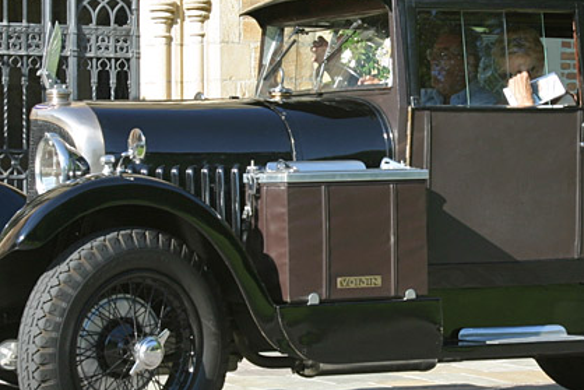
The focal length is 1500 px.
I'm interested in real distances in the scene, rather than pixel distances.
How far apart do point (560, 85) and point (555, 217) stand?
0.58m

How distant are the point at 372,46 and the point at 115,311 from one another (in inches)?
66.4

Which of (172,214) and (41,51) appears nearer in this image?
(172,214)

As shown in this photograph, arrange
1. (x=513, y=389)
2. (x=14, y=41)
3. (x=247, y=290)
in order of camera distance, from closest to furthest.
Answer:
1. (x=247, y=290)
2. (x=513, y=389)
3. (x=14, y=41)

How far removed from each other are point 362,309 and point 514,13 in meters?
1.54

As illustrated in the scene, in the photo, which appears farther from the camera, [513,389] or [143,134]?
[513,389]

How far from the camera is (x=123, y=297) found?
18.9 feet

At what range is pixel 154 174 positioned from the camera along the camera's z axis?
6.01 metres

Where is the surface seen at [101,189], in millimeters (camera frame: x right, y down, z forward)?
(-702, -20, 5667)

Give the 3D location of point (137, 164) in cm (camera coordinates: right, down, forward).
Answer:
(-59, -12, 592)

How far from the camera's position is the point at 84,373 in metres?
5.65

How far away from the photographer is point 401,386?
8.30m

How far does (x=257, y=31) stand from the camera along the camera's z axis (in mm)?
12118

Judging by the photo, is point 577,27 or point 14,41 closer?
point 577,27

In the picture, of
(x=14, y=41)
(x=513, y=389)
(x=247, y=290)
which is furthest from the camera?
(x=14, y=41)

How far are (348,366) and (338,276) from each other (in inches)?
14.4

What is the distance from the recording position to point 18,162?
1302 cm

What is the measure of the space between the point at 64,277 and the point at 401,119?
1.59 metres

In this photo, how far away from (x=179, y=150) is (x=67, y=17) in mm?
7705

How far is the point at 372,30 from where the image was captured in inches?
259

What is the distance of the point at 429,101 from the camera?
6350 mm

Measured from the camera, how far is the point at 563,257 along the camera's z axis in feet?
21.3

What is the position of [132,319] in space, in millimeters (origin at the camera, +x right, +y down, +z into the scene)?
(-600, 470, 5761)
